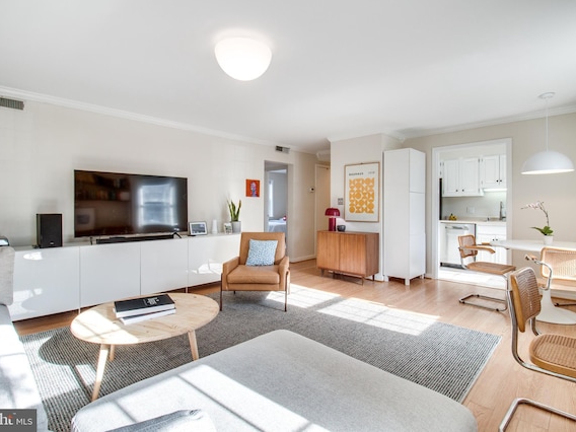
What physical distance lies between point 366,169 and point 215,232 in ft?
8.52

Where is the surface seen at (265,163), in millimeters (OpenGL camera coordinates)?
(-463, 1069, -6304)

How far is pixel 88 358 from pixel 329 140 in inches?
180

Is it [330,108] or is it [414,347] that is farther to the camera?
[330,108]

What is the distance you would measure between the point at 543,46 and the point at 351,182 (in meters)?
3.05

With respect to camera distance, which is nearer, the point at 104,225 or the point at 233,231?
the point at 104,225

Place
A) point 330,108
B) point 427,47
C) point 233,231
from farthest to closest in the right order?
point 233,231 → point 330,108 → point 427,47

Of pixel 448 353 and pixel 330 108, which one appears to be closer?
pixel 448 353

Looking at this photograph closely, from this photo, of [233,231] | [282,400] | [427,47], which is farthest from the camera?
[233,231]

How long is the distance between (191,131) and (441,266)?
5266 mm

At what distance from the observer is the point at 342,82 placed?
3.05 meters

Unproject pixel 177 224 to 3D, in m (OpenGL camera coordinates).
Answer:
(-1.52, -0.12, -4.27)

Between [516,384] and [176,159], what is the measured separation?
450 cm

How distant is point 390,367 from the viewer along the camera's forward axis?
7.32 ft

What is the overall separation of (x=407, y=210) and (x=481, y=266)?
4.24ft

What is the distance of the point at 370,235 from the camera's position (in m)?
4.69

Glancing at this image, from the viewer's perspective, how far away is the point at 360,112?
3978 mm

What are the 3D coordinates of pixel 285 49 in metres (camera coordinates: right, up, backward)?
(-0.02, 1.31, -2.41)

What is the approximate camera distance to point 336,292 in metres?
4.19

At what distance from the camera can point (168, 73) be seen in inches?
113

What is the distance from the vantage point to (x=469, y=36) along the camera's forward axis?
2.20m

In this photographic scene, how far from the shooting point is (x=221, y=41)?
2304 millimetres

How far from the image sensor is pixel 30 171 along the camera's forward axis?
11.2 feet
